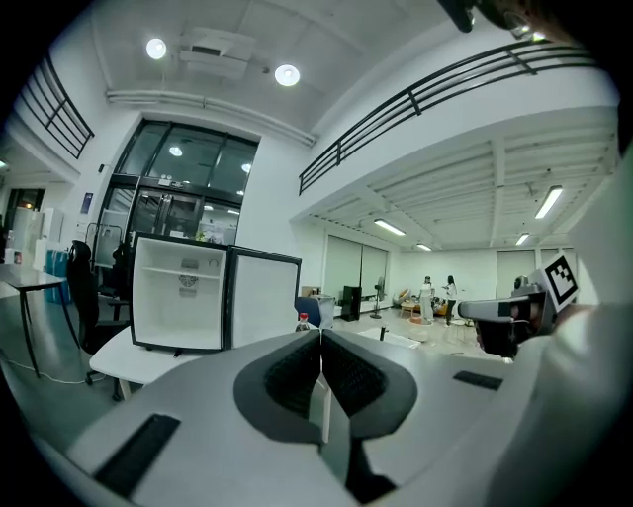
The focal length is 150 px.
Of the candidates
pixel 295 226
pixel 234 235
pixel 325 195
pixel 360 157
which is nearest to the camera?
pixel 360 157

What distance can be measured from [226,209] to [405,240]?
6.037 meters

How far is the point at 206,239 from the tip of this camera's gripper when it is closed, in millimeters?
707

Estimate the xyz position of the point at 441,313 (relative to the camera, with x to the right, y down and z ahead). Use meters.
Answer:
(4.940, 2.352, 4.794)

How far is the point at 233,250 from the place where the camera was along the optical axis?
54.9cm

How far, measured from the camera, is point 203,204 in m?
2.942

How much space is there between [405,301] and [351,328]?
3.347m

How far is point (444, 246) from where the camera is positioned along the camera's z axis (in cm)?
507.7

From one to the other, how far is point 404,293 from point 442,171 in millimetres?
5800

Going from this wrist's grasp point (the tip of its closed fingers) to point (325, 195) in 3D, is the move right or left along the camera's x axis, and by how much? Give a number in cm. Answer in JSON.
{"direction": "right", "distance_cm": 11.7}

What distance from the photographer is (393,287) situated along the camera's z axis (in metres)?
6.307

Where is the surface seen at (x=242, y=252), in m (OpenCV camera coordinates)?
(-0.314, -0.012, 0.581)

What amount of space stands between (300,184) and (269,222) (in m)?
1.431

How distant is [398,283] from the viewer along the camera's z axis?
256.95 inches

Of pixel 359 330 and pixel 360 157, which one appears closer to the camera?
pixel 360 157

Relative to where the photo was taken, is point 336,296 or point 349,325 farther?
point 336,296

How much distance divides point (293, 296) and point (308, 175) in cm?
362.6

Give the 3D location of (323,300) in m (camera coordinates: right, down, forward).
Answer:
(0.127, 1.104, 3.527)

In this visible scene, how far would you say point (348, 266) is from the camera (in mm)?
5090

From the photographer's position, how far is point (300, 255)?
3.928 meters

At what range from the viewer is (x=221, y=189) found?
10.348ft

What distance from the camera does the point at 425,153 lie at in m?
1.171

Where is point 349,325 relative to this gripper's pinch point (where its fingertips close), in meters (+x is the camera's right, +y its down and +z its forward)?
(0.885, 1.979, 3.932)

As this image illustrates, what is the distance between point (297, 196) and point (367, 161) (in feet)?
8.240

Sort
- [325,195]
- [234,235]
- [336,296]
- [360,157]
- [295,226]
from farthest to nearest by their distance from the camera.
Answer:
[336,296]
[295,226]
[234,235]
[325,195]
[360,157]

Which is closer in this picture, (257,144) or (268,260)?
(268,260)

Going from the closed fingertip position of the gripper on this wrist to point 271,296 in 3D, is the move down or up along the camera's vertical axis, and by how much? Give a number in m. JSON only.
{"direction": "down", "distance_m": 0.155}
